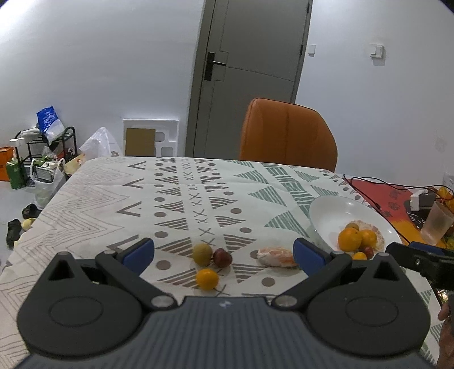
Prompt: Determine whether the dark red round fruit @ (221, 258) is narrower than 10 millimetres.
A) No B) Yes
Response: A

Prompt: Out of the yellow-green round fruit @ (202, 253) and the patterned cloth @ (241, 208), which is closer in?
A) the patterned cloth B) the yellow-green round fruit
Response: B

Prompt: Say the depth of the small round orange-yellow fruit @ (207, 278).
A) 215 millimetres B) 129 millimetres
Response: A

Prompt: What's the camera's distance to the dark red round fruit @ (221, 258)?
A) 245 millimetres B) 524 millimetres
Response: A

